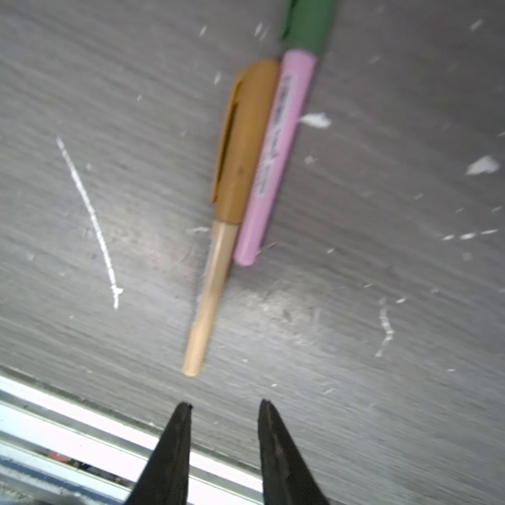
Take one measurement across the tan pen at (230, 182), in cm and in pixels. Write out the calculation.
Real size ≈ 13.7 cm
Edges: (184, 373), (260, 59)
Size in the image = √((260 - 184)² + (373 - 59)²) = 323 px
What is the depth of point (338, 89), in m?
0.11
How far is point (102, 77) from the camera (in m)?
0.12
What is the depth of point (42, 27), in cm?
11.3
